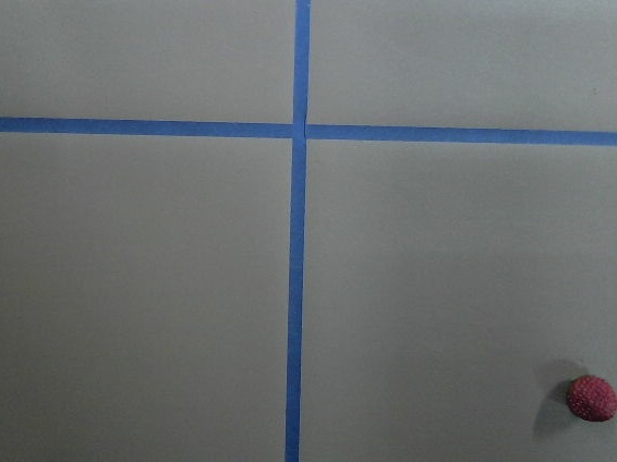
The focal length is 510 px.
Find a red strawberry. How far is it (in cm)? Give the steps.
Position in the image: (591, 399)
Edges: (591, 376), (591, 421)
Size in the image = 421 − 376 = 45 px
True size ≈ 2.9 cm
Distance from the camera = focal length × true size ÷ size in the image = 510 × 2.9 ÷ 45 = 32.9 cm
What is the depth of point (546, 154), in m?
0.351
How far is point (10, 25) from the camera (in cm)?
33.4
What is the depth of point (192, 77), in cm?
34.0
